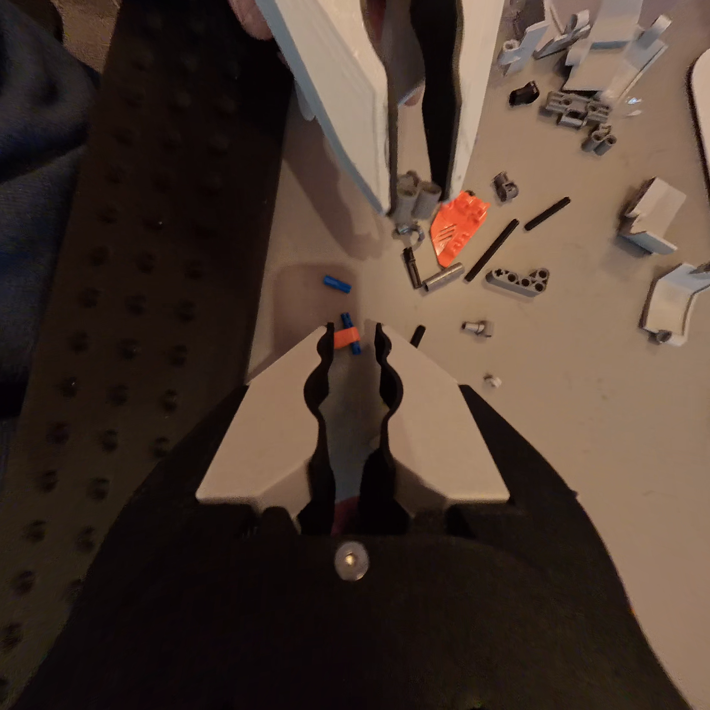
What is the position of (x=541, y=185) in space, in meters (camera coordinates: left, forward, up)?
(-0.113, 0.181, 0.103)

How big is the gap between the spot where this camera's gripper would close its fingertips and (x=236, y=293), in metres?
0.063

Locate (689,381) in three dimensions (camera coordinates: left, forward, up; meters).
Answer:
(-0.191, 0.170, -0.015)

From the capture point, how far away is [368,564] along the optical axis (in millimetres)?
50

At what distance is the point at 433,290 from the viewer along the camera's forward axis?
17.2 cm

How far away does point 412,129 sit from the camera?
18.2 centimetres

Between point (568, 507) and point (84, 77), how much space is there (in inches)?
11.50

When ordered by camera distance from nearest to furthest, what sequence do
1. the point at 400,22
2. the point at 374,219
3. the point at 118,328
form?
the point at 400,22
the point at 118,328
the point at 374,219

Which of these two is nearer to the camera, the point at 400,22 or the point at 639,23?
the point at 400,22

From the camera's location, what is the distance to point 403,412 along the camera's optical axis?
84 millimetres

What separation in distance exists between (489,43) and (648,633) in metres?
0.265

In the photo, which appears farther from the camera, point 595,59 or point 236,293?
point 595,59

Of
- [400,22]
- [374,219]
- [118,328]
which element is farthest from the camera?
[374,219]

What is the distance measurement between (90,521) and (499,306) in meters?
0.230

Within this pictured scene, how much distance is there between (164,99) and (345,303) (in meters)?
0.141

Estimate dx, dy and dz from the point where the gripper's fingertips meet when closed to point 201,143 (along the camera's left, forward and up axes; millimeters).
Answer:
(80, 2, 95)

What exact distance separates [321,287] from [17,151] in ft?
0.492

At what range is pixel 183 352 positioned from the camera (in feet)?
0.470

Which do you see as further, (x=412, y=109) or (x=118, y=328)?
(x=412, y=109)

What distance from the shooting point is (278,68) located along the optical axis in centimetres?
16.6

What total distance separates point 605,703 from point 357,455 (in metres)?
0.128

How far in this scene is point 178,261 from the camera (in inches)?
5.81

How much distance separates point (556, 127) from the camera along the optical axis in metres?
0.185

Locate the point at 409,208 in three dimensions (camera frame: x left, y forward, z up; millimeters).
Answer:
(-15, 84, 41)

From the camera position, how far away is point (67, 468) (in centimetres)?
13.6

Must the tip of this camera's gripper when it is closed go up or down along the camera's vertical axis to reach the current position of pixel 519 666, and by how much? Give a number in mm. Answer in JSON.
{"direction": "down", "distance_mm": 56}

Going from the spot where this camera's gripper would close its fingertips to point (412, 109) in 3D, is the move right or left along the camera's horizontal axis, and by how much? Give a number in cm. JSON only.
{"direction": "right", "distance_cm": 3.5}
